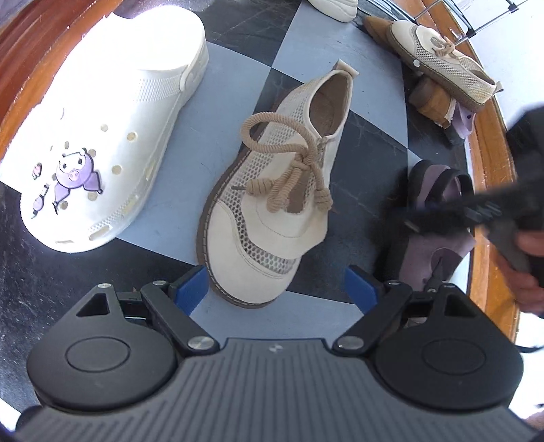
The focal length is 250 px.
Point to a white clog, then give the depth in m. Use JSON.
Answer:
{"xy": [112, 135], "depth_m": 0.148}

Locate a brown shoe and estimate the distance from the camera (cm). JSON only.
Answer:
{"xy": [430, 100], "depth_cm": 39.9}

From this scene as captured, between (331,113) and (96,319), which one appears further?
(331,113)

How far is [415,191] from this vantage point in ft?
1.125

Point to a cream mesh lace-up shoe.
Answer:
[272, 190]

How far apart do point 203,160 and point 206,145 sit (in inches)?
0.69

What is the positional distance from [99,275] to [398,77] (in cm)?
62.2

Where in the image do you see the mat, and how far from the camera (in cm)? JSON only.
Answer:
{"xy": [237, 85], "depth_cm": 28.3}

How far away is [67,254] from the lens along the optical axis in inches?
7.21

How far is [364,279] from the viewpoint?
113 mm

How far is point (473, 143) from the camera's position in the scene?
584 mm

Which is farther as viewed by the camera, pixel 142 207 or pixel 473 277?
pixel 473 277

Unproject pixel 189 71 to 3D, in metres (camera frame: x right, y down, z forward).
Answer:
(-0.072, -0.121, 0.183)

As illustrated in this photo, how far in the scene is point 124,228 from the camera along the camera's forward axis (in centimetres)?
19.3

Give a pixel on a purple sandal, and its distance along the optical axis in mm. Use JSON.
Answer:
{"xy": [426, 255], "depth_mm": 279}

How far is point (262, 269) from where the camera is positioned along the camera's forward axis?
21.1 centimetres

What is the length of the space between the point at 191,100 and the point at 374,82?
13.32 inches

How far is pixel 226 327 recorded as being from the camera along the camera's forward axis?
0.768ft

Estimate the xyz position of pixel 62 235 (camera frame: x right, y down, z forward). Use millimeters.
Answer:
(-158, 16, 141)

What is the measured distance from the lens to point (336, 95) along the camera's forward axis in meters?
0.240

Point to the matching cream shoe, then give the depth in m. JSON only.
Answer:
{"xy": [442, 64], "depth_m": 0.350}

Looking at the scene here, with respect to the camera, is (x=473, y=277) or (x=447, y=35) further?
(x=447, y=35)

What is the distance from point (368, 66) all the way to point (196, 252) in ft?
1.475
